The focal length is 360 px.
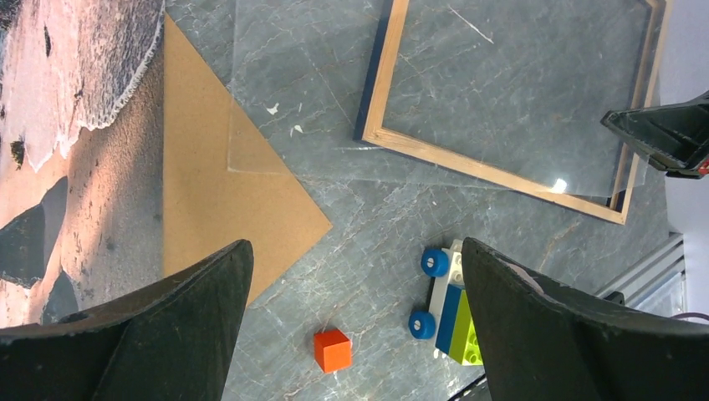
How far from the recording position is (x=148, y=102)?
0.800 feet

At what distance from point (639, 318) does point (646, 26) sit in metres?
0.649

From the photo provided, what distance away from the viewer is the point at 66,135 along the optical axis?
0.742 ft

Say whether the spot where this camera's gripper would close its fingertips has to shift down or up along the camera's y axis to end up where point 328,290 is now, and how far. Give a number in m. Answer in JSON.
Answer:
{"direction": "down", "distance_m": 0.061}

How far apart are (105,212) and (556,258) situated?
495mm

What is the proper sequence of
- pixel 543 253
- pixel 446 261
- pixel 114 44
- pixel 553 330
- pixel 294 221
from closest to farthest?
1. pixel 553 330
2. pixel 114 44
3. pixel 294 221
4. pixel 446 261
5. pixel 543 253

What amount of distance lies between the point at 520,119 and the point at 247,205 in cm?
32.2

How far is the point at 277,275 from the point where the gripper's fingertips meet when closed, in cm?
16.6

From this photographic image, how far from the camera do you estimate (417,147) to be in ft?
1.089

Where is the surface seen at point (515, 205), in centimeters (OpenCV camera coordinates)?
(18.4, 0.5, 42.9)

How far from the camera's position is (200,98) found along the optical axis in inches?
10.19

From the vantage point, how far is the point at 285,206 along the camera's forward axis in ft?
0.966

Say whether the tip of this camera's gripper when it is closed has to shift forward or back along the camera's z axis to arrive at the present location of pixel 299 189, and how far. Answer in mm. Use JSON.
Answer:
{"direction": "forward", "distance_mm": 149}

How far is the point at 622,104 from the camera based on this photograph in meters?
0.514

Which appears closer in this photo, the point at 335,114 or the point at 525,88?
the point at 335,114

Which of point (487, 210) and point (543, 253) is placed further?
point (543, 253)

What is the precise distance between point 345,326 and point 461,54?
0.966 ft

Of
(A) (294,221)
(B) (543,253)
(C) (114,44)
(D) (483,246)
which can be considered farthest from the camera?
(B) (543,253)

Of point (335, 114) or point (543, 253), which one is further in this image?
point (543, 253)

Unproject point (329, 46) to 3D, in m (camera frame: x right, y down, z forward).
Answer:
(-0.026, -0.132, 0.305)

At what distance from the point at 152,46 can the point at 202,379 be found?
23.1cm

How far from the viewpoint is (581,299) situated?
0.084m

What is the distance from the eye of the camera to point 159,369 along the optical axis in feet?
0.260

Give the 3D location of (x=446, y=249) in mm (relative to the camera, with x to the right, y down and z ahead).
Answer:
(92, 51, 385)

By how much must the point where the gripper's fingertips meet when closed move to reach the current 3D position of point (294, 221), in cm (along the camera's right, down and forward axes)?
(-5.2, -0.2, 15.0)

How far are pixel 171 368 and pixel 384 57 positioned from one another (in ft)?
0.932

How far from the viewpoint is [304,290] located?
0.315 metres
